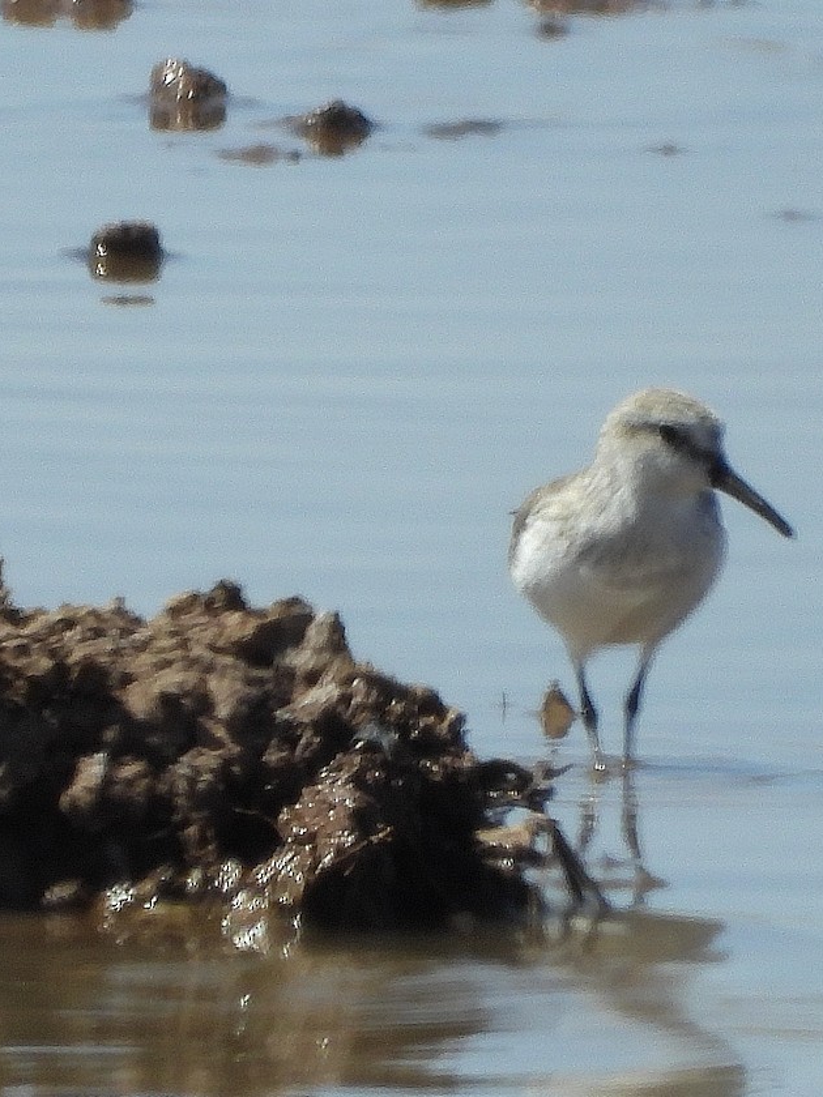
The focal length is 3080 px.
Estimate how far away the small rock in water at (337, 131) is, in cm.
1418.8
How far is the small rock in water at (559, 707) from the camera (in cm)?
785.5
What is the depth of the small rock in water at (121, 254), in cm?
1132.0
